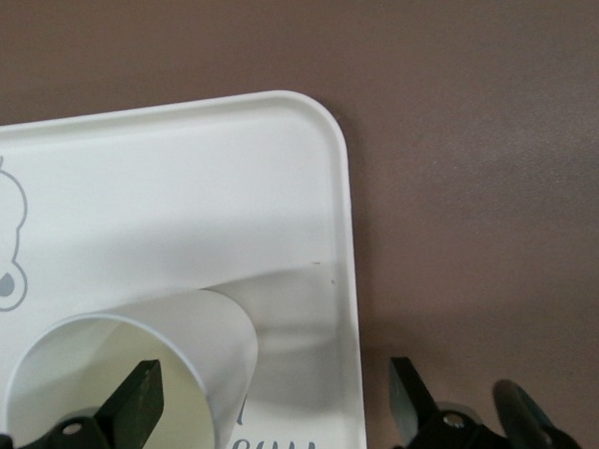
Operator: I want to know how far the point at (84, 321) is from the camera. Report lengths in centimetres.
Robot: 14.8
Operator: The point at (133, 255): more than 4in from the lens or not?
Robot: Yes.
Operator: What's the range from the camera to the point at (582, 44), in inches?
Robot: 6.8
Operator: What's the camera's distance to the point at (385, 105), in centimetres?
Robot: 18.8
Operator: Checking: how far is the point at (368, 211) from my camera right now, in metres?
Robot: 0.191
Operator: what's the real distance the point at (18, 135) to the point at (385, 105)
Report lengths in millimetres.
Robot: 204
